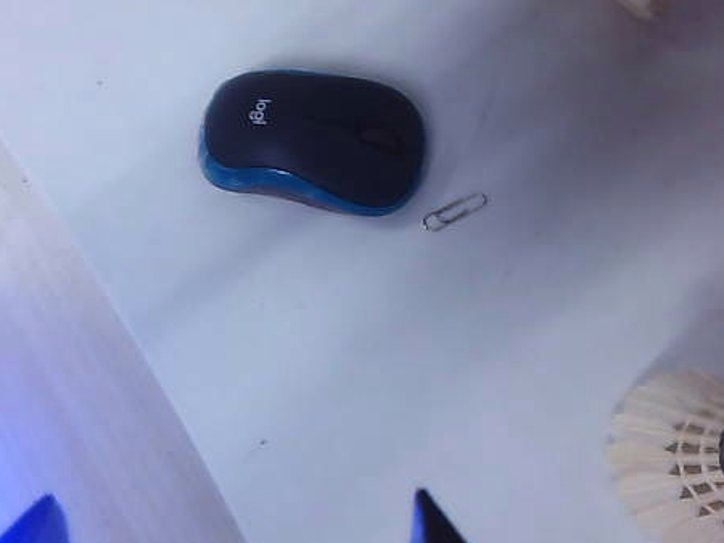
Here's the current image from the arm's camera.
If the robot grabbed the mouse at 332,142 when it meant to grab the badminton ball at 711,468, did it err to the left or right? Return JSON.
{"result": "left"}
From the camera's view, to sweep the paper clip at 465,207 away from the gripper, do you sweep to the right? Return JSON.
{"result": "yes"}
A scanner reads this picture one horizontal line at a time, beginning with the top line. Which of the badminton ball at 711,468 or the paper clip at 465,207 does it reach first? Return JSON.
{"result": "the paper clip"}
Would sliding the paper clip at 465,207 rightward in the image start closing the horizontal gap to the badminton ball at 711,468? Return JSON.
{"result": "yes"}
